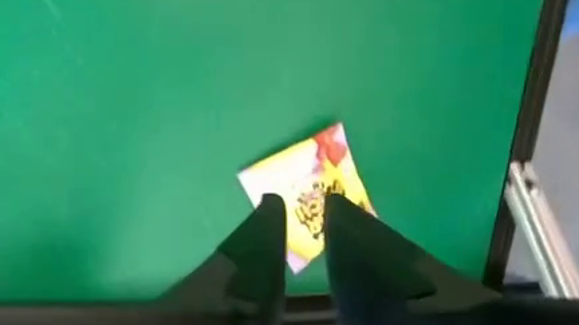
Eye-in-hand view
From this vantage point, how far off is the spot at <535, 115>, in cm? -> 33.9 cm
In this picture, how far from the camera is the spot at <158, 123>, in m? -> 0.269 m
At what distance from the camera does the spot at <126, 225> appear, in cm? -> 28.5 cm
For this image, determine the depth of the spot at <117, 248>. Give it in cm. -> 28.8 cm
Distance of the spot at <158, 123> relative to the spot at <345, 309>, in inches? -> 8.3 in
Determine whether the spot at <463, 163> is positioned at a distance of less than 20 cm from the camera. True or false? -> false
